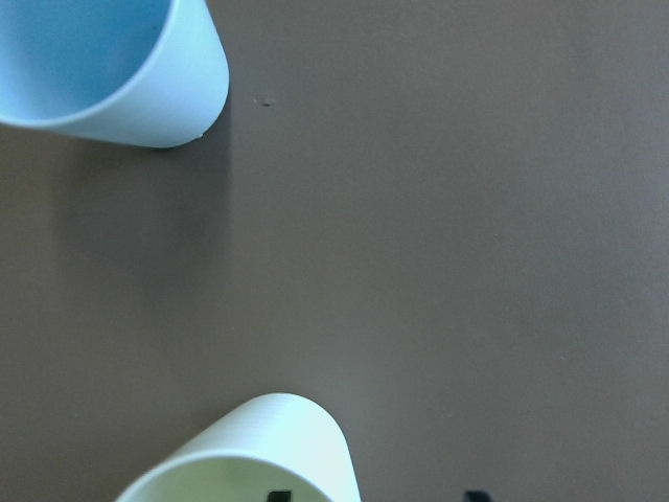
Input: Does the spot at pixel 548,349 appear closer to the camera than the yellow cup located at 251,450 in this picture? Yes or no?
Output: No
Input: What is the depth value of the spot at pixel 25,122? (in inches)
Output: 5.0 in.
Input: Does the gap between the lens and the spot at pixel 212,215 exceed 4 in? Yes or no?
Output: Yes
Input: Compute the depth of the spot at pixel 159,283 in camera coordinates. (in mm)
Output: The camera is 209 mm from the spot at pixel 159,283.
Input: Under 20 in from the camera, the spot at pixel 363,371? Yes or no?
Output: Yes
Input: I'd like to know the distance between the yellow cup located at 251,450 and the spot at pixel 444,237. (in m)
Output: It's about 0.113 m.
